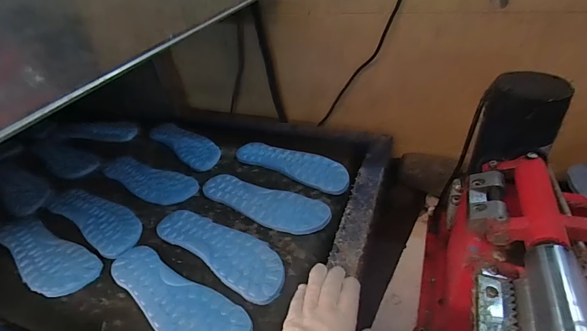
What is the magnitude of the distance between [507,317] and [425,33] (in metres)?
0.459

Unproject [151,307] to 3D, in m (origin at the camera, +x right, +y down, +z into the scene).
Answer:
(-0.186, 0.185, 0.443)

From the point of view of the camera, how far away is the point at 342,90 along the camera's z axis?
0.683m

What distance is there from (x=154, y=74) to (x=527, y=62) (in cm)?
76.8

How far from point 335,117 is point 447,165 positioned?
0.243 metres

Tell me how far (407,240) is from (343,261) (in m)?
0.204

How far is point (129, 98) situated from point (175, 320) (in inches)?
23.54

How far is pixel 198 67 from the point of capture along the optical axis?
0.799m

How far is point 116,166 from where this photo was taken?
0.706 m

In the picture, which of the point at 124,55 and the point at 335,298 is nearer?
the point at 124,55

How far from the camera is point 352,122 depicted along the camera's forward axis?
723 mm

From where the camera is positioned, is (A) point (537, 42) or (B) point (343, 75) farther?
(B) point (343, 75)

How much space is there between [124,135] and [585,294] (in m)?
0.846

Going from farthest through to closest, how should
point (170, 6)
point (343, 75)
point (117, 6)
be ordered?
point (343, 75) → point (170, 6) → point (117, 6)

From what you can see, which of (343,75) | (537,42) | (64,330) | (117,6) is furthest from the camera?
(343,75)

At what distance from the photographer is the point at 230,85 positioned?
78.5 cm

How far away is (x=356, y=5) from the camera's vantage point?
583 mm

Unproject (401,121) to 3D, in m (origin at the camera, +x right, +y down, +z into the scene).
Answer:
(0.220, -0.089, 0.688)

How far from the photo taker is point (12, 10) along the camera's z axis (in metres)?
0.243

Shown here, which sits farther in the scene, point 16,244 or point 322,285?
point 16,244

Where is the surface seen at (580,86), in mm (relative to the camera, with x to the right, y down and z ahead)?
(451, -124, 531)

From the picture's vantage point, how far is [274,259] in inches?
18.95

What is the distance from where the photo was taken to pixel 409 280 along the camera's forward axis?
21.85 inches
